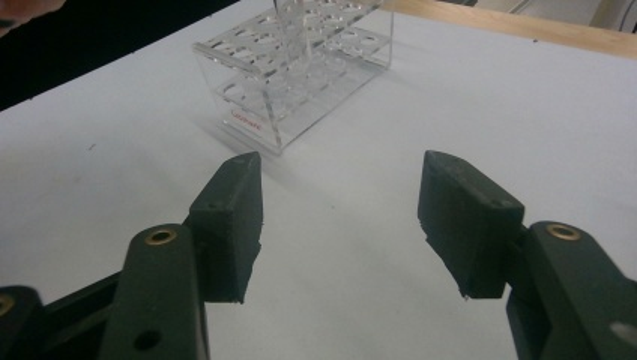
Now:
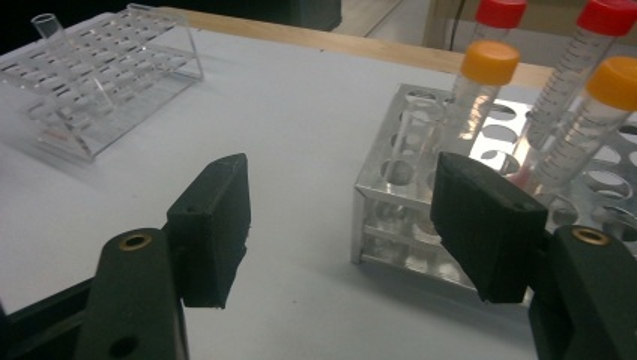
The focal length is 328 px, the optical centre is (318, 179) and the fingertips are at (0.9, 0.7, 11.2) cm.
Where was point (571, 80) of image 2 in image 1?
out of view
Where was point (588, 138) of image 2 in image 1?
out of view
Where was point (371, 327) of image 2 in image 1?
out of view
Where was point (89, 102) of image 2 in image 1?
[288, 89]
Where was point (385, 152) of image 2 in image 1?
out of view
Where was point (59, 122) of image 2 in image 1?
[256, 107]
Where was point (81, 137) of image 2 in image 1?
[277, 126]
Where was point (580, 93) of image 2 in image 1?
out of view
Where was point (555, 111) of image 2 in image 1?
out of view
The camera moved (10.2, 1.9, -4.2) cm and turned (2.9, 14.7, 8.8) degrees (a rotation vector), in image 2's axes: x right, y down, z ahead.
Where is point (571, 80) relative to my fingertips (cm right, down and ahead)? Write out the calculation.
Same point in image 1: out of view, so can't triangulate
Depth by eye ≈ 16.4 cm
Right of the camera ≈ 12.8 cm
Down from the camera ≈ -5.1 cm
Offset = (right, down, depth) - fingertips = (12.8, -5.1, 16.4) - (0.9, 0.7, 11.2) = (11.9, -5.8, 5.2) cm
Between the fingers? no
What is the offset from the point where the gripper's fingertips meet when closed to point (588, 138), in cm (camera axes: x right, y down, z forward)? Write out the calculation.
Same point in image 1: out of view, so can't triangulate
Depth by eye ≈ 13.2 cm
Right of the camera = (x - centre x) * depth / focal length = (588 - 318) * 13.2 / 328 = 10.9 cm
Down from the camera = (y - centre y) * depth / focal length = (138 - 179) * 13.2 / 328 = -1.6 cm
Offset = (right, down, depth) - fingertips = (10.9, -1.6, 13.2) - (0.9, 0.7, 11.2) = (10.0, -2.3, 2.0) cm
Between the fingers? no
